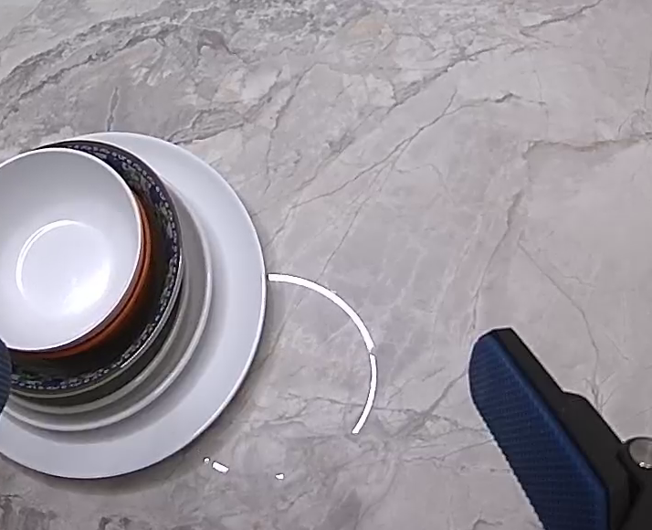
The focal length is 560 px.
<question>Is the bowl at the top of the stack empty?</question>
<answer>Yes, it's empty.</answer>
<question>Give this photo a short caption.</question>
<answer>Stacked dishes on a marble-look surface</answer>
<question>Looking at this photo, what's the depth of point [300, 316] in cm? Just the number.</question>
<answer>34.4</answer>
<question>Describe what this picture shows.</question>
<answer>A stack of plates and bowls, with a white bowl on top and a big white plate at the bottom, sits on a grey marble-patterned surface near a blue and black gripper.</answer>
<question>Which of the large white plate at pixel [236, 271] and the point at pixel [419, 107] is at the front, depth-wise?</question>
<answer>large white plate</answer>
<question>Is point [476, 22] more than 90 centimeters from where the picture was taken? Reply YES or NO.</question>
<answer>NO</answer>
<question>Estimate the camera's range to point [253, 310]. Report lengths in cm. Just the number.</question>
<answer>32.0</answer>
